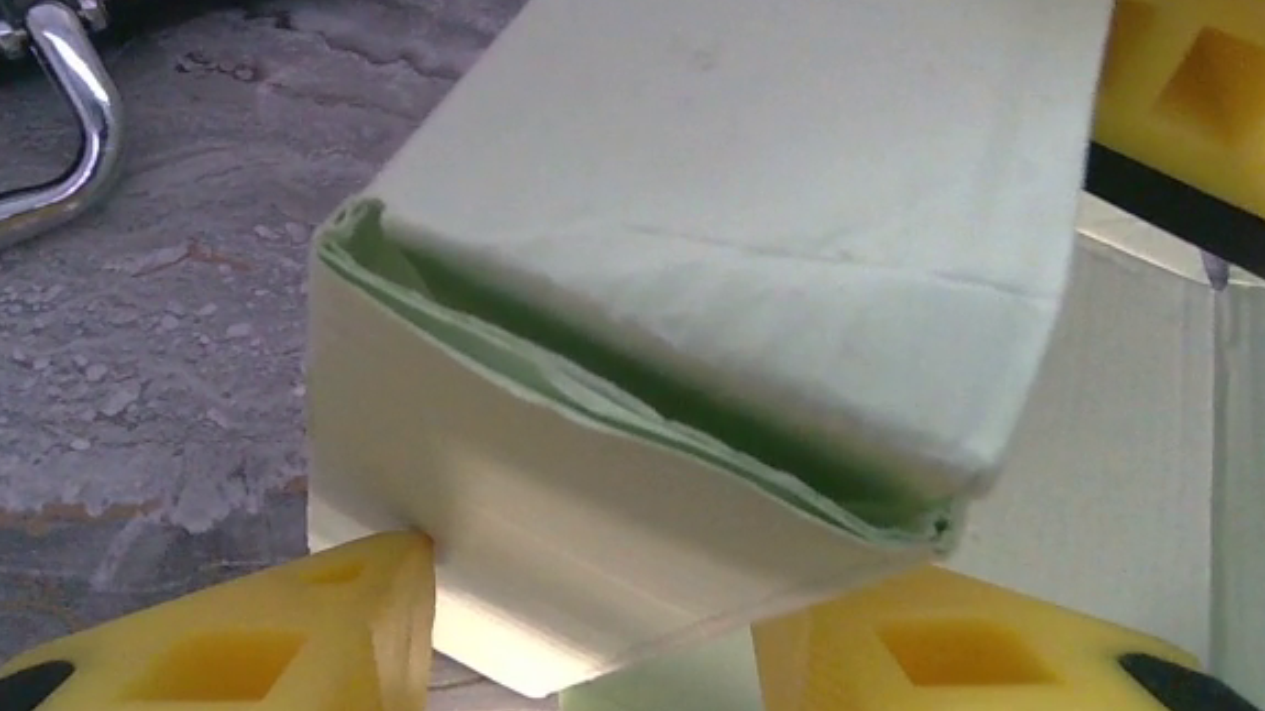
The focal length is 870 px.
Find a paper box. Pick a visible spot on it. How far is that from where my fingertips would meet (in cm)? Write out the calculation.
Where the fingertips would meet: at (586, 575), depth ≈ 9.3 cm
Paper box: at (740, 161), depth ≈ 5.6 cm
Forward = object depth − fingertip depth = 5.6 − 9.3 = -3.7 cm
Right of the fingertips ≈ 0.9 cm
Down from the fingertips ≈ -4.1 cm
Total distance = √(forward² + right² + down²) = √((-3.7)² + 0.9² + (-4.1)²) = 5.6 cm
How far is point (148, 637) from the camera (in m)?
0.067
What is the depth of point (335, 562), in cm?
8.1
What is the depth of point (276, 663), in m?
0.071
